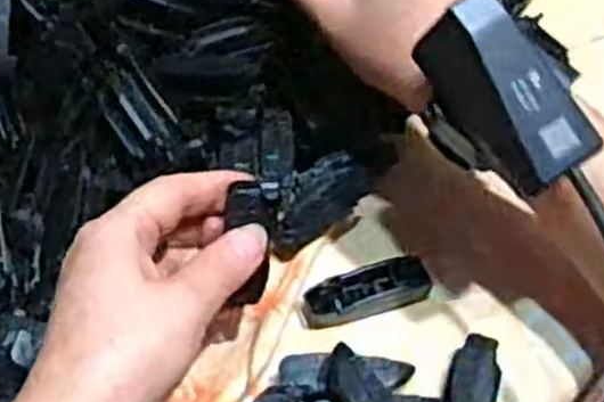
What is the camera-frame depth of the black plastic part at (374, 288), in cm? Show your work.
Opposite edges: (301, 310), (429, 273)
True span parallel to the image plane ≈ 5.9 cm
Apparent span = √((429 − 301)² + (310 − 273)²) = 133 px
Focal length ≈ 880 px
Distance from the camera = focal length × true span ÷ apparent span = 880 × 5.9 ÷ 133 = 39.0 cm
